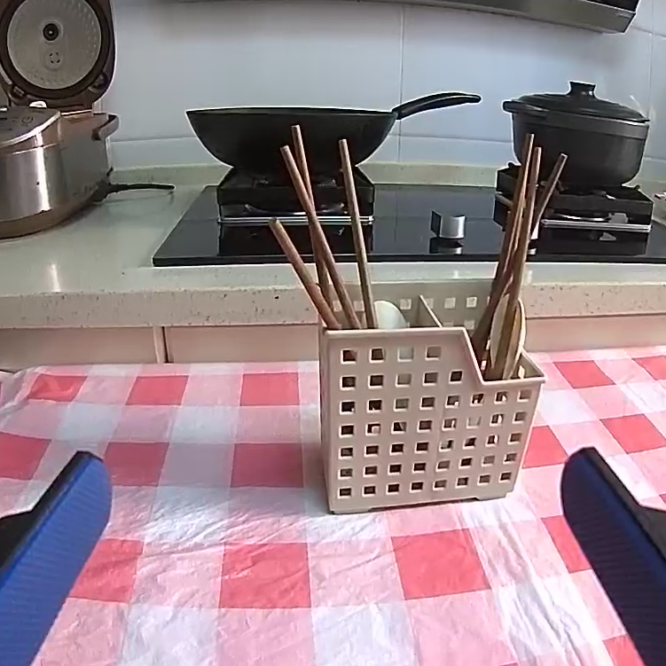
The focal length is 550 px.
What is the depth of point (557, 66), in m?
1.035
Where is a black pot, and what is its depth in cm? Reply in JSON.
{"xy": [602, 137], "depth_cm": 70.9}
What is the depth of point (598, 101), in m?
0.752
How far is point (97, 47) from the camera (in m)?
0.848
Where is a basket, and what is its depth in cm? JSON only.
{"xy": [415, 426], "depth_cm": 34.4}
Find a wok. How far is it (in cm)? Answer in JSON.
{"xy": [242, 137], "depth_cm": 69.0}
